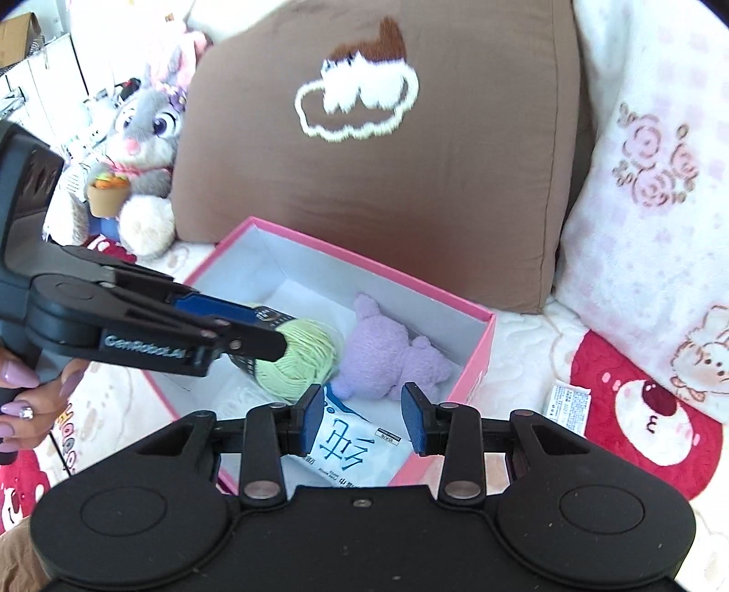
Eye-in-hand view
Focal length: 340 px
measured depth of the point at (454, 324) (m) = 0.263
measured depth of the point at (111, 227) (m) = 0.536
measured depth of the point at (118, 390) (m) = 0.396
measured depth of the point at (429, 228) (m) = 0.302
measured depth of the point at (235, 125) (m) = 0.382
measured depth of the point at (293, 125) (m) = 0.325
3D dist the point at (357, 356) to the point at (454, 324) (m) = 0.094
